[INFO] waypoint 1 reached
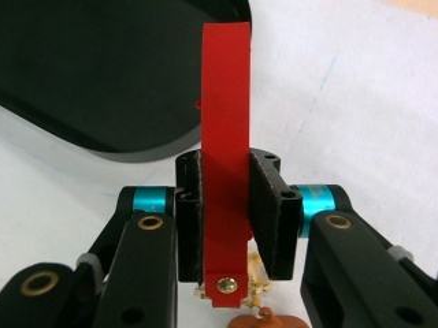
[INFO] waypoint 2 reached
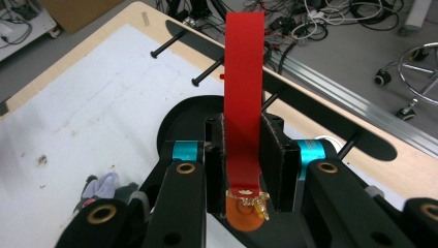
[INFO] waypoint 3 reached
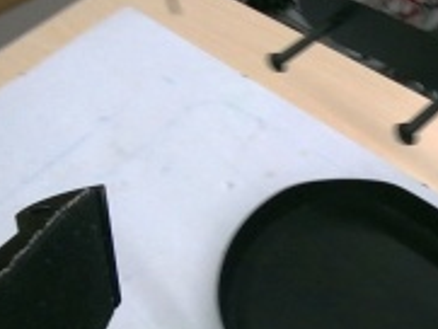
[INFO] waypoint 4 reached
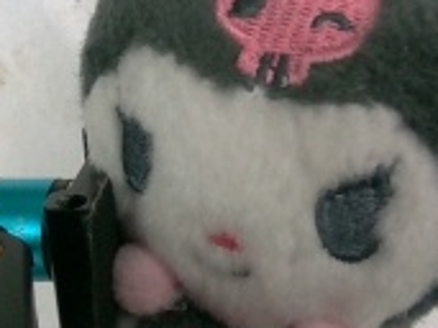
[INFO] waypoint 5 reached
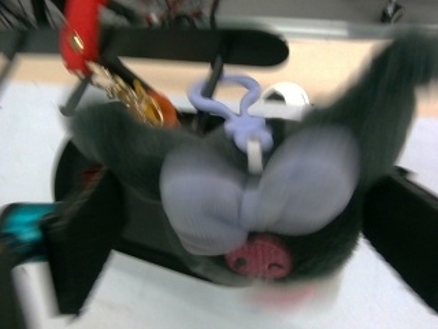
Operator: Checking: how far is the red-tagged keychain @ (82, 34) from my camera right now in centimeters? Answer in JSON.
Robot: {"estimate_cm": 13.1}
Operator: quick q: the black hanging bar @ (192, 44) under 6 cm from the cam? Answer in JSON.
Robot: {"estimate": false}
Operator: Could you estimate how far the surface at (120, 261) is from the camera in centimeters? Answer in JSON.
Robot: {"estimate_cm": 31.3}
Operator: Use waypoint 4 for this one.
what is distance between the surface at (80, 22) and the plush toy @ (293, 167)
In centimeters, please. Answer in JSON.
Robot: {"estimate_cm": 13.9}
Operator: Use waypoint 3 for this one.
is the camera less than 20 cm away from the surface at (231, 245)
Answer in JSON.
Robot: {"estimate": false}
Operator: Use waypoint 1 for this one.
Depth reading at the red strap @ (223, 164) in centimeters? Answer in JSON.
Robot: {"estimate_cm": 9.6}
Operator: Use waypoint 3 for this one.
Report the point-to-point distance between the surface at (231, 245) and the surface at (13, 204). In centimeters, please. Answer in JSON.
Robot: {"estimate_cm": 20.9}
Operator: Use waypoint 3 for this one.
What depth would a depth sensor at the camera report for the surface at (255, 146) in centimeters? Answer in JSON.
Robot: {"estimate_cm": 43.2}
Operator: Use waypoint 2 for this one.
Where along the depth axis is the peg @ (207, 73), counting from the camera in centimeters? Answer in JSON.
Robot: {"estimate_cm": 20.9}
